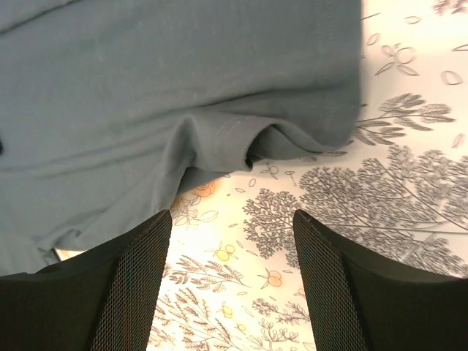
> How far is the floral cloth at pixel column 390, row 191 laterally from where the fingertips are in mm? Reply in plain English.
Close to 94 mm right.
> Does the TCP fall short of the floral cloth after 10 mm along its heading? Write 1 for yes and 0 for no.
1
